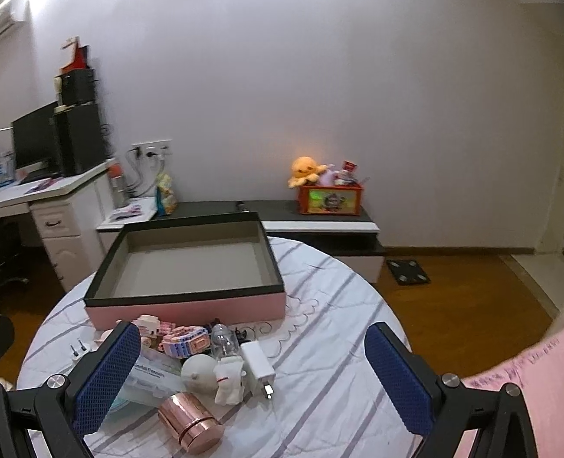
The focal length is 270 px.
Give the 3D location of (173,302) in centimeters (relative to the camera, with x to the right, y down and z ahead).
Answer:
(-13.6, 9.1, 30.8)

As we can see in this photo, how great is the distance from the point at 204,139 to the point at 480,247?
229.8 centimetres

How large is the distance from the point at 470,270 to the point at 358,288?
1.846 metres

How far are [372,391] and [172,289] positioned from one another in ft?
1.078

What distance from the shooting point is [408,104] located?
1.362 metres

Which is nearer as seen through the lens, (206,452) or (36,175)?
(206,452)

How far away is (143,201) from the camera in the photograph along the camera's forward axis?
1420 millimetres

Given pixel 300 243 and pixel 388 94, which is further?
pixel 388 94

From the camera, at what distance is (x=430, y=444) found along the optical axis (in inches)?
1.56

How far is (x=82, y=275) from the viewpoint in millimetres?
1129

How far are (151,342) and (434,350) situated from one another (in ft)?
4.250

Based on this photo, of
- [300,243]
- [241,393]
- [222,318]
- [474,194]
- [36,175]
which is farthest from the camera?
[474,194]

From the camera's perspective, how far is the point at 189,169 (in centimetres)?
146.5

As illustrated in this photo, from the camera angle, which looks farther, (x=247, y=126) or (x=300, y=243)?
(x=247, y=126)

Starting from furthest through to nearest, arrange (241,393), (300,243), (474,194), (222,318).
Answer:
(474,194)
(300,243)
(222,318)
(241,393)

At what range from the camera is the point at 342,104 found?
1363mm

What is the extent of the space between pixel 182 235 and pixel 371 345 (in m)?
0.474

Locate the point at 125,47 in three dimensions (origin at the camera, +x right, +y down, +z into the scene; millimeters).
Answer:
(-845, -1076, 1077)

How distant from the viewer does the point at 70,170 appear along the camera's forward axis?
1.053 metres

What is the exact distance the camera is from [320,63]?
1.251 m

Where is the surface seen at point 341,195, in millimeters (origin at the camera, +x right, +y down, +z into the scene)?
(311, -174, 1373)

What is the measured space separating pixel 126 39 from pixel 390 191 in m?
1.856

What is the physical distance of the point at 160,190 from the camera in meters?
1.308
